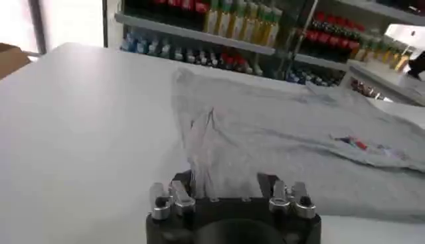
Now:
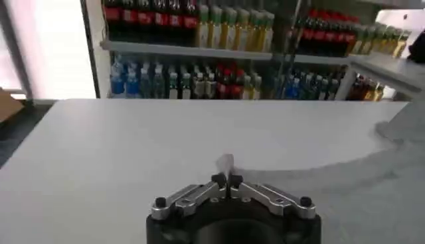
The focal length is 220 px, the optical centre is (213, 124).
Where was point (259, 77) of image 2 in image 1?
[261, 71]
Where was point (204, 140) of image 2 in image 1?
[179, 88]
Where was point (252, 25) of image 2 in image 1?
[260, 19]
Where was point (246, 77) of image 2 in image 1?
[247, 68]
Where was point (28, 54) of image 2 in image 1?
[48, 19]
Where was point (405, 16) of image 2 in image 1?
[413, 33]
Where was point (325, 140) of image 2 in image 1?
[285, 108]
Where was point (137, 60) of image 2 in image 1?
[148, 37]
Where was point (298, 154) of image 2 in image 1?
[256, 111]
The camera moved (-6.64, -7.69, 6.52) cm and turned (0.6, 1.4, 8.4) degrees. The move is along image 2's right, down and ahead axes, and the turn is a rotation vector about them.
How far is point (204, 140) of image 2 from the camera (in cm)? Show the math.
Same point in image 1: (179, 88)
Lens distortion: small
Without the rotation = (179, 88) rotated by (-0.6, -1.4, -8.4) degrees = (169, 96)
Parallax in y = 96 − 140 = -44 px
Pixels from centre = 96 − 124 = -28 px
Depth = (focal length × move down − pixels from centre × move ahead) / parallax = (220 × (-7.69) − (-28) × 6.52) / (-44) = (-1691.8 − (-182.56)) / (-44) = -1509.24 / (-44) = 34.3 cm
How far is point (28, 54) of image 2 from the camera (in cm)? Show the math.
Same point in image 1: (48, 19)
Lens distortion: small
Without the rotation = (48, 19) rotated by (-0.6, -1.4, -8.4) degrees = (26, 46)
Parallax in y = 46 − 54 = -8 px, too small to triangulate
Depth ≈ 149.5 cm
